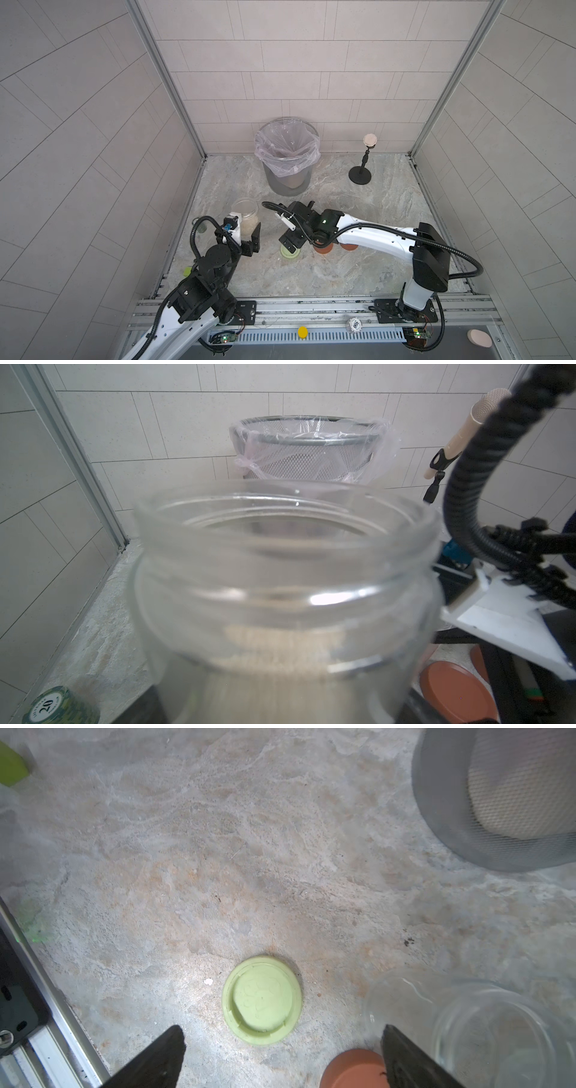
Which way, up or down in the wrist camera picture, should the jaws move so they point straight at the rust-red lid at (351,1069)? down
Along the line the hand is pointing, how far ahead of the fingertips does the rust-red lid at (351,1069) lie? about 51 millimeters
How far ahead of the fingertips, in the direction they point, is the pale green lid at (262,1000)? about 84 millimeters
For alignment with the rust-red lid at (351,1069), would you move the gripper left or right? right
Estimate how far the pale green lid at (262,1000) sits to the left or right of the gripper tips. 18 millimeters left
